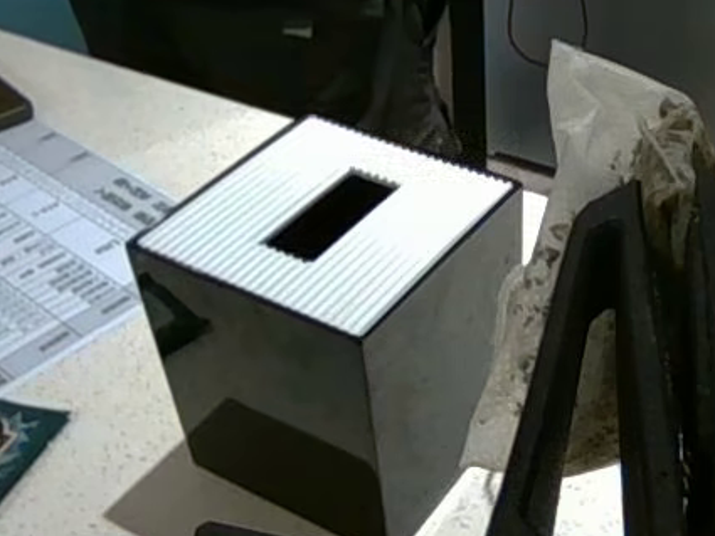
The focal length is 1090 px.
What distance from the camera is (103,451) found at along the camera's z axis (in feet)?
2.08

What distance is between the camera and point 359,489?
51.9 centimetres

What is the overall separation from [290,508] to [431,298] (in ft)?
0.53

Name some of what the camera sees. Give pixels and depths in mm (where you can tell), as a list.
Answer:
- tea bag [594, 133]
- black tissue box [325, 320]: 462 mm

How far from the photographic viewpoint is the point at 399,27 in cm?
103.8

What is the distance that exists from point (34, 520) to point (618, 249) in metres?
0.54

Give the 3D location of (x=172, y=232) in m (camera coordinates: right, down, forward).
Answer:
(-0.084, -0.016, 0.523)

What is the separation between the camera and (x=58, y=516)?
1.981ft

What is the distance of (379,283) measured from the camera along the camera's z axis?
476 mm

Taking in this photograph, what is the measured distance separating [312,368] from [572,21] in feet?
4.84

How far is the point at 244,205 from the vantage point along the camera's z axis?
1.743ft

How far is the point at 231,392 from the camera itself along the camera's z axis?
541 mm

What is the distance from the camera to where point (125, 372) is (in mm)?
681

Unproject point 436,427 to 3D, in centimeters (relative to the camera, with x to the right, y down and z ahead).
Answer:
(3.9, 8.0, 53.2)

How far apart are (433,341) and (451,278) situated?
31 mm
